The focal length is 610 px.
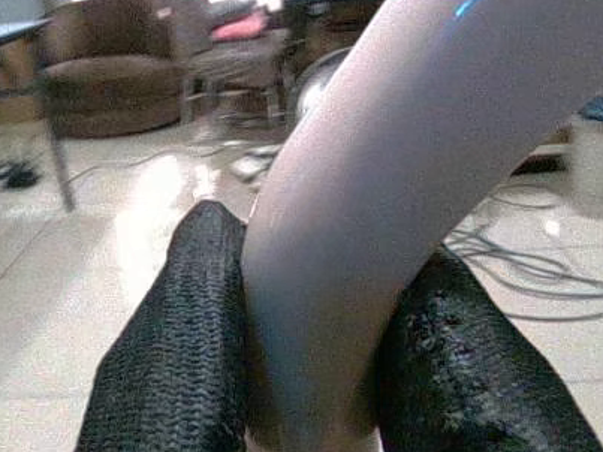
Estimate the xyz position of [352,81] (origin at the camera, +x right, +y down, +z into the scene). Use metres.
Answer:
(0.006, -0.017, 0.070)

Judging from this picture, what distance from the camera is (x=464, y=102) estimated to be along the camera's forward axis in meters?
0.065

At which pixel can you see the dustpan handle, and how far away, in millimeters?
(428, 133), 66 millimeters

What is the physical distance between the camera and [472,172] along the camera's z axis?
2.75 inches

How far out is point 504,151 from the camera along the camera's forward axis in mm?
71

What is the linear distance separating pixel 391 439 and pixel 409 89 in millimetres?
39

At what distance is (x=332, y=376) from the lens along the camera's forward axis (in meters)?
0.076

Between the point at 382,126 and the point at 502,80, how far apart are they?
0.013 metres

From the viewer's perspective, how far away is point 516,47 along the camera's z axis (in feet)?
0.209

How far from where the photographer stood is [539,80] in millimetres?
66

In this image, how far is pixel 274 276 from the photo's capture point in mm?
74

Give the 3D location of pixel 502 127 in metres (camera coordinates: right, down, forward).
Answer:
(0.022, -0.011, 0.068)

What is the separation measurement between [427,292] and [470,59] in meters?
0.027

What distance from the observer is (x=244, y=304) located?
0.075m

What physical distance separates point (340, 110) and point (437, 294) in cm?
2.4
